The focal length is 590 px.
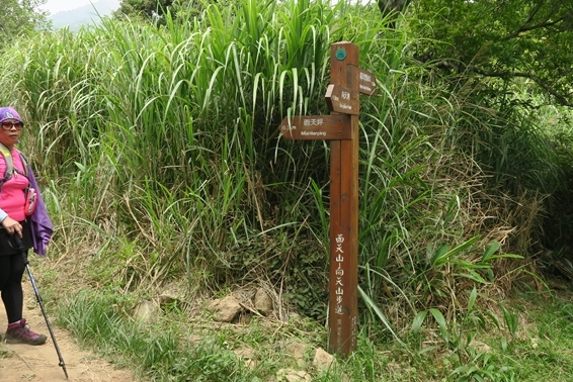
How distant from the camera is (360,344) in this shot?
3877 millimetres

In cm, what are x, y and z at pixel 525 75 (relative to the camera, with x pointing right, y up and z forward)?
(266, 129, 635)

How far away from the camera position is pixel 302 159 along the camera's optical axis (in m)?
4.53

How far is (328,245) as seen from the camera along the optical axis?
14.3ft

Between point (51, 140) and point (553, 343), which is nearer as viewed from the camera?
point (553, 343)

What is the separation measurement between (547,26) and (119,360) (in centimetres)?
529

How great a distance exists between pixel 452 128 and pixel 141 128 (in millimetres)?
2658

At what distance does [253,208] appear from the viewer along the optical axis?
14.7 ft

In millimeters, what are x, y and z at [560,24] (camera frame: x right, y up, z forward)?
(2897, 1761, 5994)

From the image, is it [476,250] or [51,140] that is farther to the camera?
[51,140]

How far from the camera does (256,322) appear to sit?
13.3 feet

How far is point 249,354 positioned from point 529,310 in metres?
2.91

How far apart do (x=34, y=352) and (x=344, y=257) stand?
2010 mm

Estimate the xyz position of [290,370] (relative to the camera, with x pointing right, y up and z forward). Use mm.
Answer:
(25, -1076, 3606)

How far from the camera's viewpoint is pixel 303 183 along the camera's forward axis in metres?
4.54

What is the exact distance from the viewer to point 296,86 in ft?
13.3

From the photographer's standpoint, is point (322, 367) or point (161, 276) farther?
point (161, 276)

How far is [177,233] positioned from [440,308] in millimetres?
2041

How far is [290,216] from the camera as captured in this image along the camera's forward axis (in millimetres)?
4454

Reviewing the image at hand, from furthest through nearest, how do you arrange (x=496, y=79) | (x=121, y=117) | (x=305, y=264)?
(x=496, y=79) > (x=121, y=117) > (x=305, y=264)

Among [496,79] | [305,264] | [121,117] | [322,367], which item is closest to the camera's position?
[322,367]

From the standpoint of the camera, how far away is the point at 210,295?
4302 millimetres

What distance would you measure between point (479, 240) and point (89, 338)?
3121 mm
